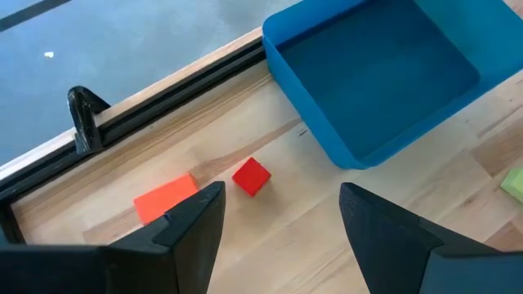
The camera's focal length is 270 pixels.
In this frame rotated by 180 degrees, is the small red cube near x=251, y=176 to the left or right of the orange block near x=164, y=197? left
If the camera were level and pointing due south, would the orange block near x=164, y=197 be toward the east or west? east
